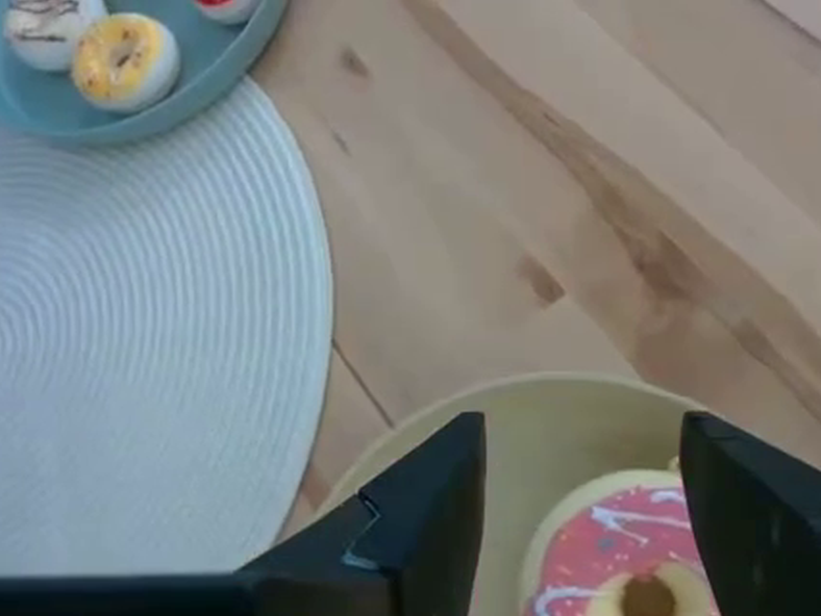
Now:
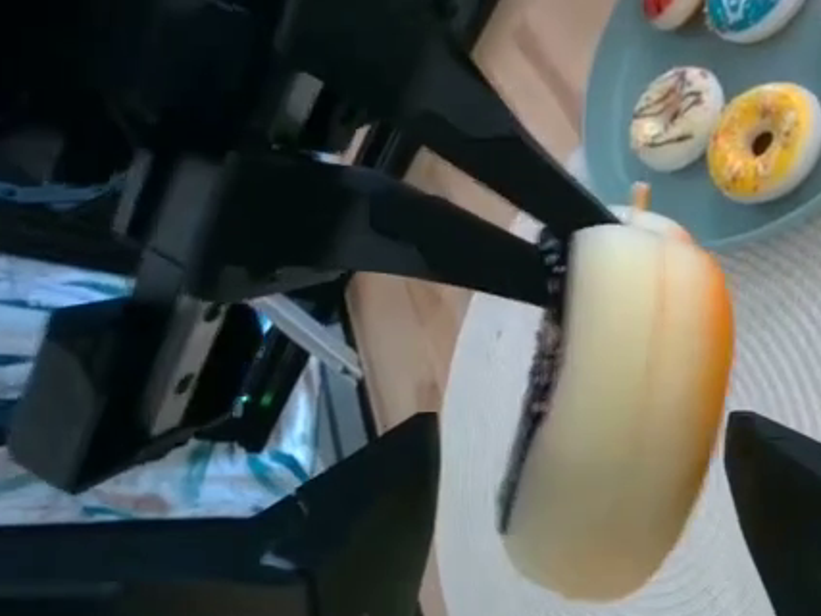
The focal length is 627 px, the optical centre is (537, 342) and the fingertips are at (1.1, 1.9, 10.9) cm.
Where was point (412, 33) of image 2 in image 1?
out of view
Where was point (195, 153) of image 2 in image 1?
out of view
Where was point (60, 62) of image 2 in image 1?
out of view
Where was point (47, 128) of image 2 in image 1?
out of view
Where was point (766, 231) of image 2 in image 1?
[117, 134]
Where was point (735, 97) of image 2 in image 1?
[107, 16]
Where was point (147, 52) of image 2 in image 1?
out of view
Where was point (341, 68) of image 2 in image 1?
out of view
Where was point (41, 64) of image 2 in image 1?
out of view
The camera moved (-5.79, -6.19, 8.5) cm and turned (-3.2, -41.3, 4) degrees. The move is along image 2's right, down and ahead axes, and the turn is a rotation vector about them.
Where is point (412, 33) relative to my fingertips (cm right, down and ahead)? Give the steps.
Same point in image 1: out of view, so can't triangulate
Estimated depth ≈ 11.2 cm
Right of the camera = (x - centre x) × depth / focal length = (412 - 537) × 11.2 / 627 = -2.2 cm
Down from the camera = (y - centre y) × depth / focal length = (33 - 342) × 11.2 / 627 = -5.5 cm
Offset = (right, down, depth) - fingertips = (-2.2, -5.5, 11.2) - (1.1, 1.9, 10.9) = (-3.3, -7.4, 0.3) cm
Between the fingers? no
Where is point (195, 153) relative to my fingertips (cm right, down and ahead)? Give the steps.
Same point in image 1: out of view, so can't triangulate
Estimated depth ≈ 11.3 cm
Right of the camera = (x - centre x) × depth / focal length = (195 - 537) × 11.3 / 627 = -6.2 cm
Down from the camera = (y - centre y) × depth / focal length = (153 - 342) × 11.3 / 627 = -3.4 cm
Offset = (right, down, depth) - fingertips = (-6.2, -3.4, 11.3) - (1.1, 1.9, 10.9) = (-7.3, -5.3, 0.4) cm
Between the fingers? no
